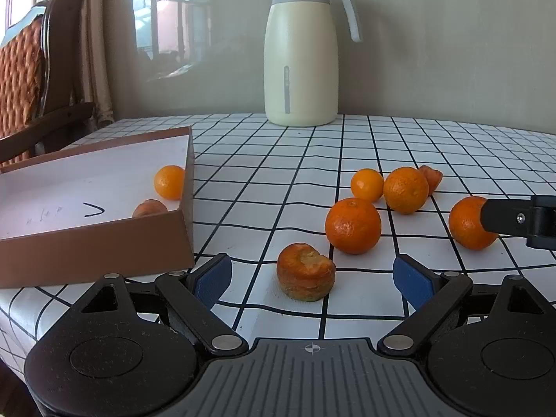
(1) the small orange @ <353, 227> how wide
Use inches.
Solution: 1.5
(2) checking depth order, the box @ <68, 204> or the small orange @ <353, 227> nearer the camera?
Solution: small orange
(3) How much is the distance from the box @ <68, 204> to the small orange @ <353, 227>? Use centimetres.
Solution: 31.0
